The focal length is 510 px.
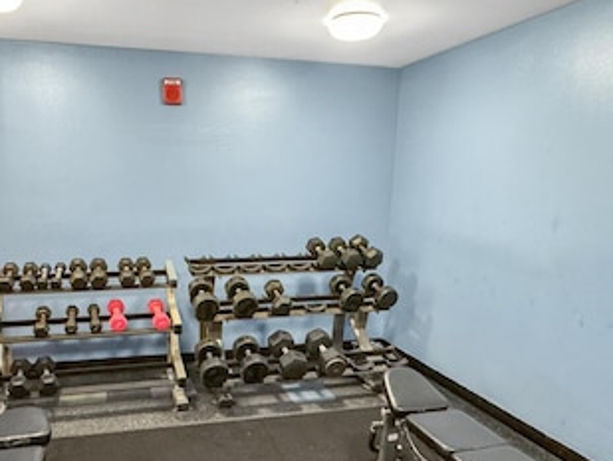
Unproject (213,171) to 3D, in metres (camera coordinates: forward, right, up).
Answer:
(3.84, -0.71, 0.41)

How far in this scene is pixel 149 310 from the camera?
3640mm

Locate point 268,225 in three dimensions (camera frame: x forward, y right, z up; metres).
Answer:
(4.05, -0.32, 0.01)

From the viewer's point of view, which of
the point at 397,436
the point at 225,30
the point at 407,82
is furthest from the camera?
the point at 407,82

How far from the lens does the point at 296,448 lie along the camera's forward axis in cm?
270

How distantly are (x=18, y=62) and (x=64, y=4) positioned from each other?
0.89m

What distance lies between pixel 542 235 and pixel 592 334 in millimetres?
608

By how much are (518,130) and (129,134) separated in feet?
8.10

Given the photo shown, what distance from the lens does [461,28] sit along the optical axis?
3.34 m

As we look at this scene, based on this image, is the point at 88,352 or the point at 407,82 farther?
the point at 407,82

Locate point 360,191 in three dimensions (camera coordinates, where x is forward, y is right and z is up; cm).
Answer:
(433, 40, 28)

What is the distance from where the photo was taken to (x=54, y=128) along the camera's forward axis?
3408 mm

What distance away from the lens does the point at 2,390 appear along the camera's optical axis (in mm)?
2928

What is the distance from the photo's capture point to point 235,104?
12.7 ft

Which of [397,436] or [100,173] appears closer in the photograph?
[397,436]

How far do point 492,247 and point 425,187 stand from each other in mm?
841

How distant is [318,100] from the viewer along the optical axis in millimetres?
4113

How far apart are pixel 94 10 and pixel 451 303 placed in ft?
9.42

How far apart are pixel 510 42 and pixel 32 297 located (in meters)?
3.46

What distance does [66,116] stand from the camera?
343 centimetres

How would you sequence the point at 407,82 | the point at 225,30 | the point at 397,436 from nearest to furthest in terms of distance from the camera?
the point at 397,436 < the point at 225,30 < the point at 407,82

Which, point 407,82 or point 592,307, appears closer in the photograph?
point 592,307

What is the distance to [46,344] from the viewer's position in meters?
3.45
